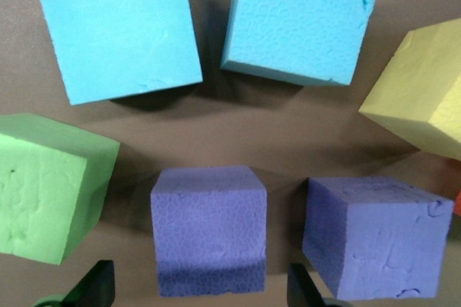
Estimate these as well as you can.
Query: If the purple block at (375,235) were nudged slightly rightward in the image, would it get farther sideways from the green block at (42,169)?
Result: yes
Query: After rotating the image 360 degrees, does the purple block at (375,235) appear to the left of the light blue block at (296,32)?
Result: no
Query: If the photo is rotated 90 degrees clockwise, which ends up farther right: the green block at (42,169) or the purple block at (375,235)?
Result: the green block
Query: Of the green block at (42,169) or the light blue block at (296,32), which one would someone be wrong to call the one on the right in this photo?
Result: the green block
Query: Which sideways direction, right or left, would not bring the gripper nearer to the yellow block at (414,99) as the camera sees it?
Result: left
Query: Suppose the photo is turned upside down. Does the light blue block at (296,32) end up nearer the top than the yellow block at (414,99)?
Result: no
